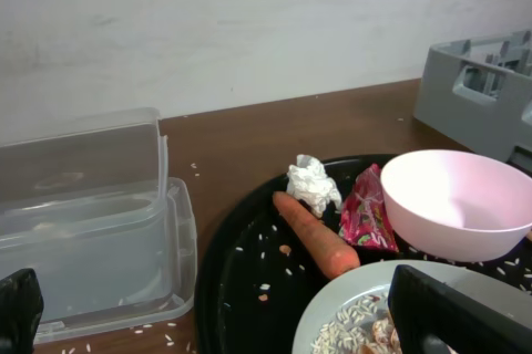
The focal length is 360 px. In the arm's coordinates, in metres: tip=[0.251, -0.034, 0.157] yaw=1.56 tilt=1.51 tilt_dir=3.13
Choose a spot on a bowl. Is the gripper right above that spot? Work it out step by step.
Bowl: at (464, 204)
Where the gripper would land: below the image
Offset right in the image ≈ 0.224 m
Offset up in the image ≈ 0.209 m
Image right, in the arm's axes = (cos(yaw), sin(yaw)) = (cos(1.56), sin(1.56)) = (0.011, 1.000)
Image up, in the arm's axes = (-sin(yaw), cos(yaw)) = (-1.000, 0.011)
Move = offset right · image right + offset up · image up = 0.224 · (0.011, 1.000) + 0.209 · (-1.000, 0.011) = (-0.207, 0.226) m
Target = tip + move = (0.251, -0.034) + (-0.207, 0.226) = (0.044, 0.192) m
Length of the move = √((-0.207)² + 0.226²) = 0.306 m
Lined up (within 0.02 m)? 0.306 ≥ 0.02, so no
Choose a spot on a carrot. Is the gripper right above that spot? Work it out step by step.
Carrot: at (334, 254)
Where the gripper would land: below the image
Offset right in the image ≈ 0.079 m
Offset up in the image ≈ 0.142 m
Image right, in the arm's axes = (cos(yaw), sin(yaw)) = (cos(1.56), sin(1.56)) = (0.011, 1.000)
Image up, in the arm's axes = (-sin(yaw), cos(yaw)) = (-1.000, 0.011)
Move = offset right · image right + offset up · image up = 0.079 · (0.011, 1.000) + 0.142 · (-1.000, 0.011) = (-0.141, 0.081) m
Target = tip + move = (0.251, -0.034) + (-0.141, 0.081) = (0.110, 0.047) m
Length of the move = √((-0.141)² + 0.081²) = 0.163 m
Lined up (within 0.02 m)? 0.163 ≥ 0.02, so no
